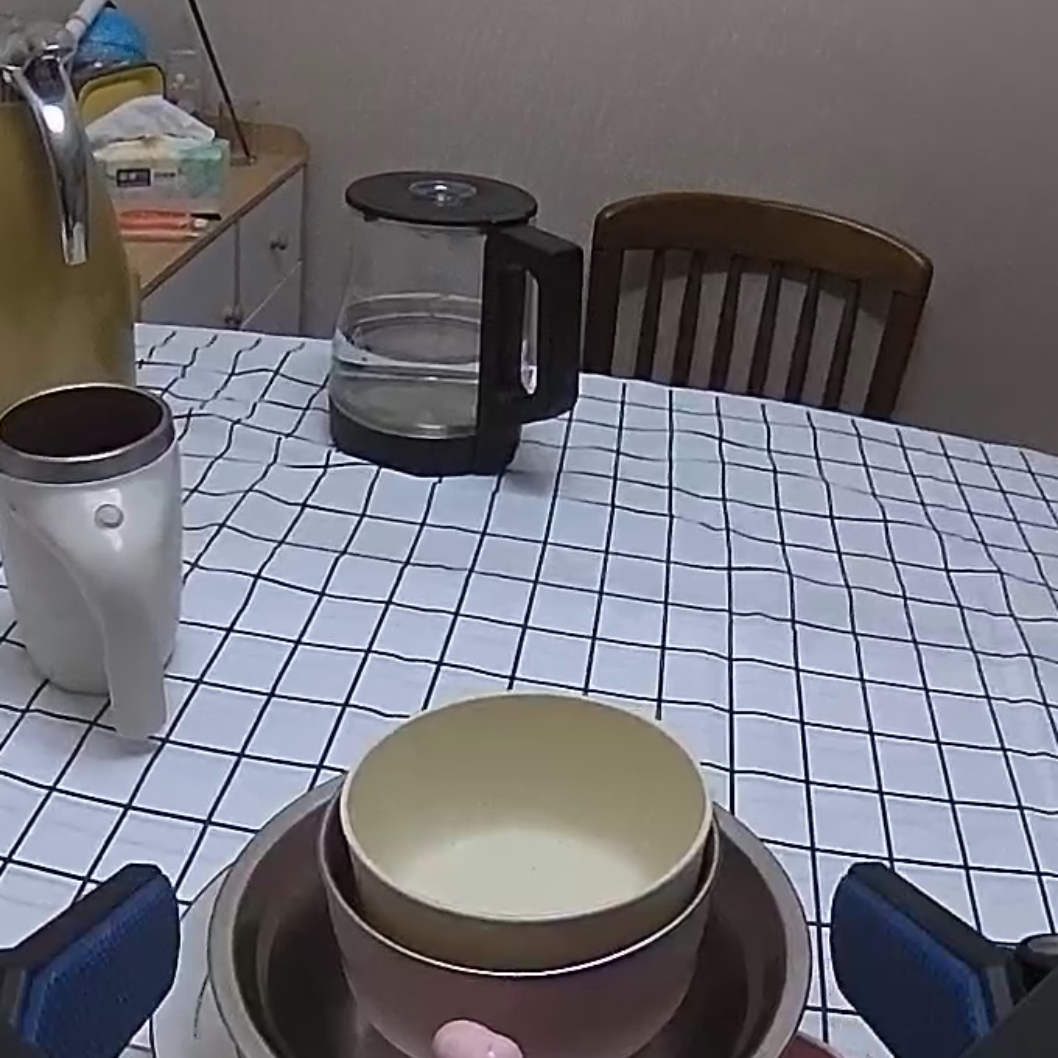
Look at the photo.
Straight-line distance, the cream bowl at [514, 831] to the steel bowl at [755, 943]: 3.5 inches.
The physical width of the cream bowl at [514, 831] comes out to 4.3 inches.
